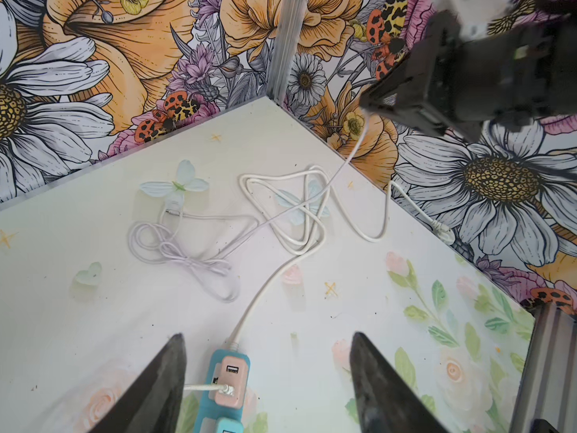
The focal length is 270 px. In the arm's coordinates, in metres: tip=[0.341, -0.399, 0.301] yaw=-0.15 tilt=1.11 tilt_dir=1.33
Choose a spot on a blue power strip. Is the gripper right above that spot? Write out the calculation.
Blue power strip: pixel (205, 418)
Spot straight below the gripper: (234, 388)
Offset right in the image: about -0.025 m
Offset up in the image: about -0.023 m
Image right, in the arm's axes = (cos(yaw), sin(yaw)) = (cos(-0.15), sin(-0.15)) = (0.989, -0.149)
Image up, in the arm's axes = (-sin(yaw), cos(yaw)) = (0.149, 0.989)
Move = offset right * image right + offset up * image up = -0.025 * (0.989, -0.149) + (-0.023) * (0.149, 0.989) = (-0.028, -0.019) m
New position = tip + move = (0.341, -0.399) + (-0.028, -0.019) = (0.313, -0.418) m
Distance to move = sqrt((-0.028)^2 + (-0.019)^2) = 0.034 m
Lined up (within 0.02 m)? 0.034 >= 0.02, so no
